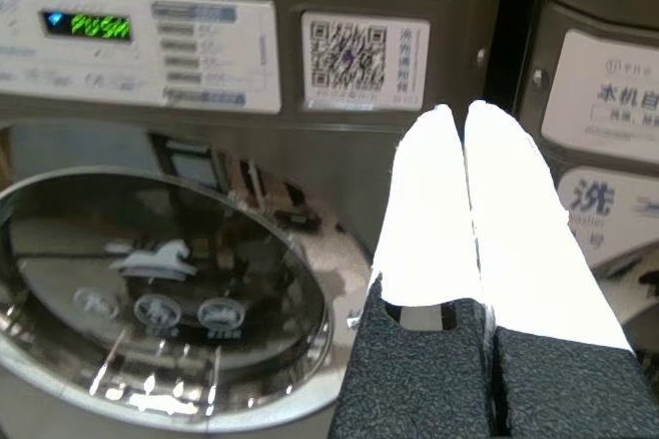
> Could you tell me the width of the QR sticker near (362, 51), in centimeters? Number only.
9.8
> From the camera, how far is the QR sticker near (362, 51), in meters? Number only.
0.531
